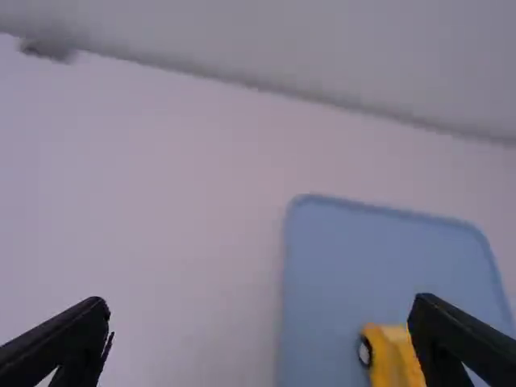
Query: Given the gripper's current pointing direction, how far ahead of the fingertips is the wheel @ (365, 351)? In mm, please. Number only.
Result: 133
Query: Right or left: which way to slide the gripper toward the wheel @ (365, 351)?
Result: right
Query: To grab the blue tray @ (347, 267), do I steer left or right?
Result: right
